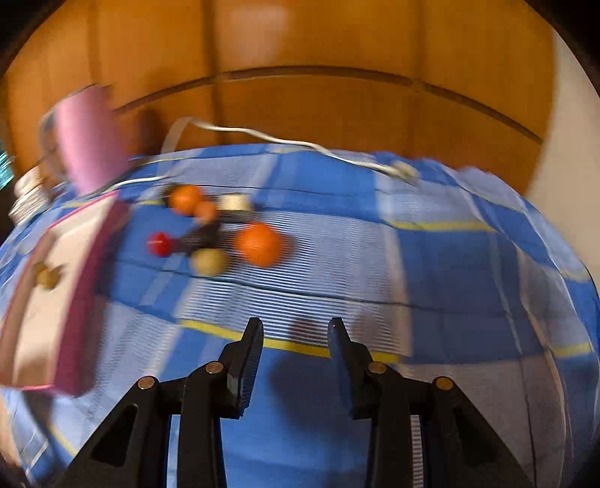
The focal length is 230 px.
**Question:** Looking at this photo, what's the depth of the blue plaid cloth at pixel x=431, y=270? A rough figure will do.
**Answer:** approximately 20 cm

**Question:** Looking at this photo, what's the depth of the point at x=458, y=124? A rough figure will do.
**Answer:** approximately 31 cm

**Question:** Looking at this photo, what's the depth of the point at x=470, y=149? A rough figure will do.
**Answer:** approximately 34 cm

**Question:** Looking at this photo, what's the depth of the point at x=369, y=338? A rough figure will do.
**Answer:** approximately 16 cm

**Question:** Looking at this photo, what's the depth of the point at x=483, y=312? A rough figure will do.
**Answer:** approximately 16 cm

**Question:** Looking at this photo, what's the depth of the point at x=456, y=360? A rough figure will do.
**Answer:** approximately 13 cm

